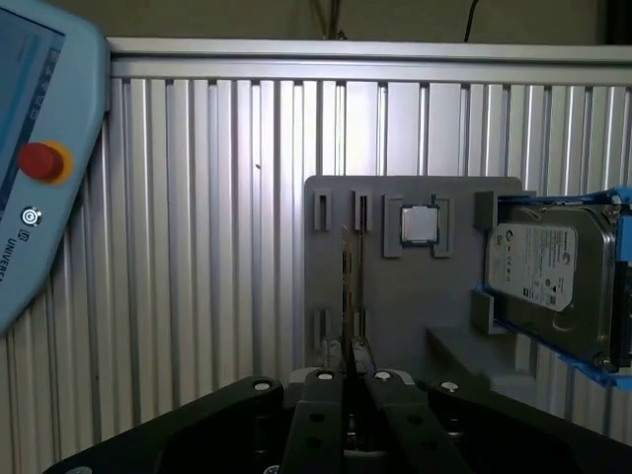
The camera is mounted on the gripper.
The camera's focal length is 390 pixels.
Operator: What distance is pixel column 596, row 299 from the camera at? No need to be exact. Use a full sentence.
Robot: The distance from the camera to pixel column 596, row 299 is 23 cm.
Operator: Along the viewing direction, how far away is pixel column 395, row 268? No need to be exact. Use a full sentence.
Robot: Measured from the camera, pixel column 395, row 268 is 37 cm away.
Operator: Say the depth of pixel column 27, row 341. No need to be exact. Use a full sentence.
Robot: The z-distance from the camera to pixel column 27, row 341 is 37 cm.
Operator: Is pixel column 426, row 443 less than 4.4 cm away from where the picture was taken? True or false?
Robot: false
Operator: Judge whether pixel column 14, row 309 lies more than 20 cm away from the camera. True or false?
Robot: true
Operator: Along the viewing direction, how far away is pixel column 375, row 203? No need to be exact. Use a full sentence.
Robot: The estimated depth of pixel column 375, row 203 from the camera is 36 cm.
